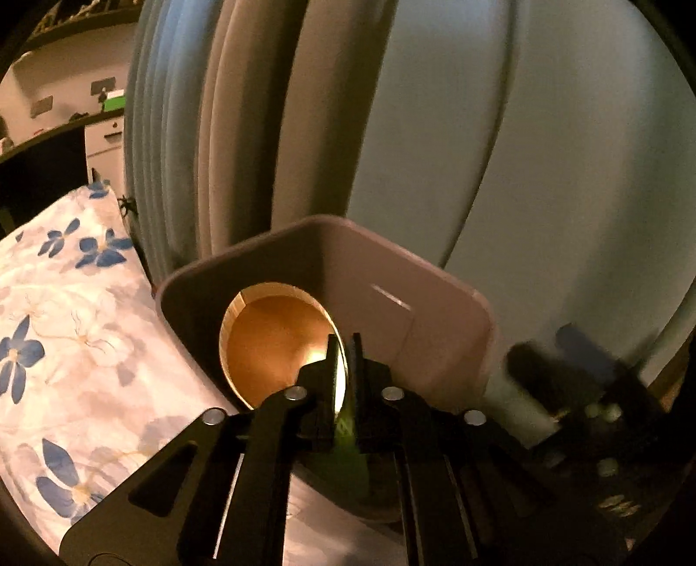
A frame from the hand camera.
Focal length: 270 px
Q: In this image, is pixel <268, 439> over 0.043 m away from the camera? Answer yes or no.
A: Yes.
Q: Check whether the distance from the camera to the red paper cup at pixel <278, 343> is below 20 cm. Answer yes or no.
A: Yes.
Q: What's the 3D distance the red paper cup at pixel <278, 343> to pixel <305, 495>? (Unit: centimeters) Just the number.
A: 9.3
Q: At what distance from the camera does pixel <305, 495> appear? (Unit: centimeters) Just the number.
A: 11.0
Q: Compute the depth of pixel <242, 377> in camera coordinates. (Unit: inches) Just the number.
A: 5.1
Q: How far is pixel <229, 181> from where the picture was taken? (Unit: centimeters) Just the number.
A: 26.0
